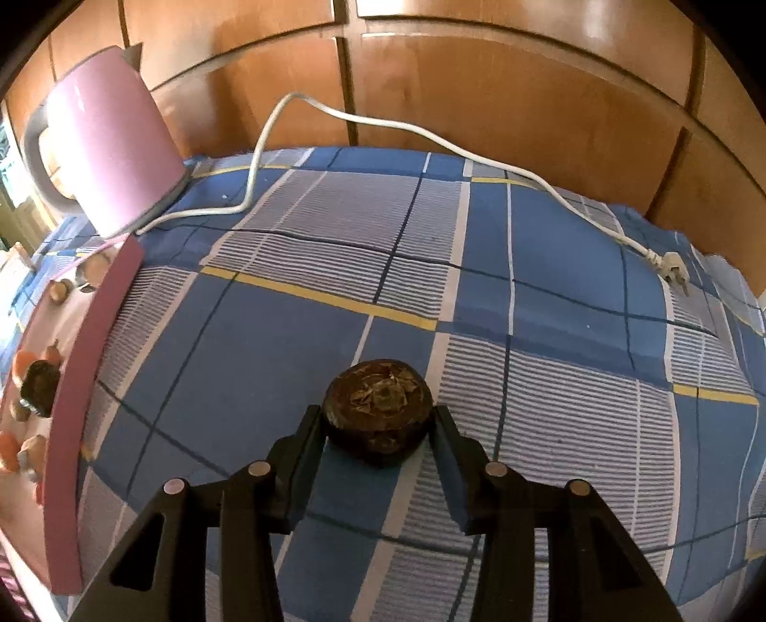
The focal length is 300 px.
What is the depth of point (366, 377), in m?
0.112
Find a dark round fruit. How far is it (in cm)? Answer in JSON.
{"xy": [376, 406], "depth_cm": 10.3}
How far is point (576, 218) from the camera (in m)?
0.184
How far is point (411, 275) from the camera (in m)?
0.176
